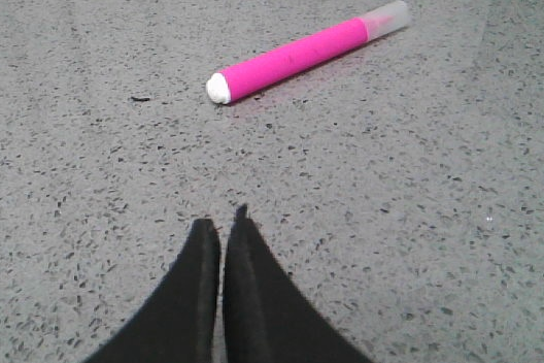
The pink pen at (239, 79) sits 23.4 cm from the camera.
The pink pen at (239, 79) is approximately 1.5 cm in width.
